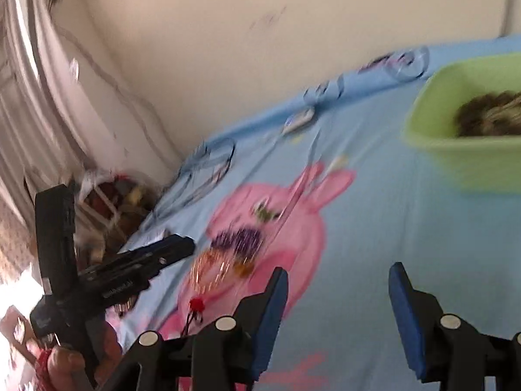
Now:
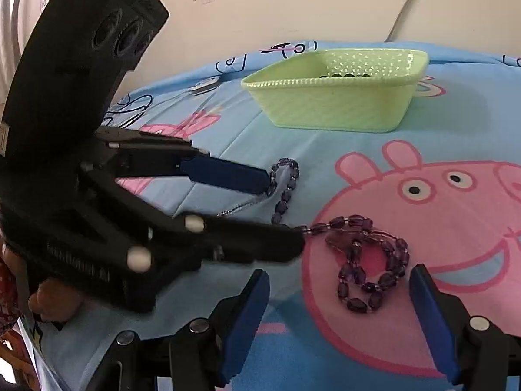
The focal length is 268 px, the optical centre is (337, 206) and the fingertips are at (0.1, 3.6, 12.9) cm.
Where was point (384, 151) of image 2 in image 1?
out of view
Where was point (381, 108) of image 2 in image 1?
out of view
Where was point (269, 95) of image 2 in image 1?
[466, 159]
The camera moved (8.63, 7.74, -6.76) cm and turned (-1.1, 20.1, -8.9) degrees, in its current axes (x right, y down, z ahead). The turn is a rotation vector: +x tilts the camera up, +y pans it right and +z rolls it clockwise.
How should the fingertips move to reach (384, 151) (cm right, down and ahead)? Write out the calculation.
In image 1: out of view, so can't triangulate
Depth by eye ~ 20.2 cm
Right of the camera ~ 3.6 cm
Down from the camera ~ -4.3 cm
Offset = (right, down, depth) - fingertips = (3.6, -4.3, 20.2) - (0.1, 3.6, 12.9) = (3.5, -7.9, 7.3) cm
Between the fingers? no
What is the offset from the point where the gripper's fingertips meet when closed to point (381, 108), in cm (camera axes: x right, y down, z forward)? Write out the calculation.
In image 1: out of view, so can't triangulate
Depth by eye ~ 20.0 cm
Right of the camera ~ 3.5 cm
Down from the camera ~ -7.8 cm
Offset = (right, down, depth) - fingertips = (3.5, -7.8, 20.0) - (0.1, 3.6, 12.9) = (3.4, -11.4, 7.1) cm
Between the fingers? no
